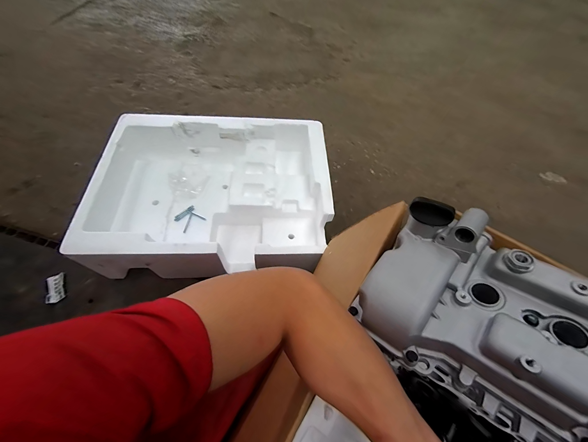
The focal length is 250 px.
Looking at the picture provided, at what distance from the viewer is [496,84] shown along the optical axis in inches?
52.96

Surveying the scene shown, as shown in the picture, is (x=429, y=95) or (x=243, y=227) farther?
(x=429, y=95)

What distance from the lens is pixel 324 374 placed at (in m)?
0.275

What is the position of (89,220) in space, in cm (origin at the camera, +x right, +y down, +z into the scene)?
(-56.8, -0.1, 70.2)

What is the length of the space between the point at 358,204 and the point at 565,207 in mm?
935

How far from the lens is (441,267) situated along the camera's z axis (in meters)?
0.313

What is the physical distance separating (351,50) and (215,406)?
2022 mm

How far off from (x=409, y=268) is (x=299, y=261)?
38.7 centimetres

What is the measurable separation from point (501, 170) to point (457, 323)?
1.259 meters

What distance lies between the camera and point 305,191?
890 mm

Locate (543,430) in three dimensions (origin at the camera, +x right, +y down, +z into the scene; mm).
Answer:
(242, 202, 244)

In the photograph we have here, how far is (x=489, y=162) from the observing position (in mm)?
1190

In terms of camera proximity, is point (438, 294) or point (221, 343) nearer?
point (221, 343)

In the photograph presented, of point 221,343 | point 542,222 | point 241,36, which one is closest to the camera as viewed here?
point 221,343

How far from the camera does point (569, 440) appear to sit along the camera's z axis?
0.233 meters

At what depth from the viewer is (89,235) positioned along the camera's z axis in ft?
2.167

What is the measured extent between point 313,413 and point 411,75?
156.3 cm

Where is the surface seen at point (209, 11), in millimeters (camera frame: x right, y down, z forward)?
(-612, -1523, 1835)

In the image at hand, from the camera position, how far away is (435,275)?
308 millimetres

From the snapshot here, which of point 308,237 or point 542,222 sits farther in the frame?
point 542,222

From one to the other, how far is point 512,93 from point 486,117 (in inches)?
10.21

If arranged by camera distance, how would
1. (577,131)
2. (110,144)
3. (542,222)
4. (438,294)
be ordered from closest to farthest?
(438,294), (110,144), (542,222), (577,131)

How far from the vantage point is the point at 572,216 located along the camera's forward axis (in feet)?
3.513
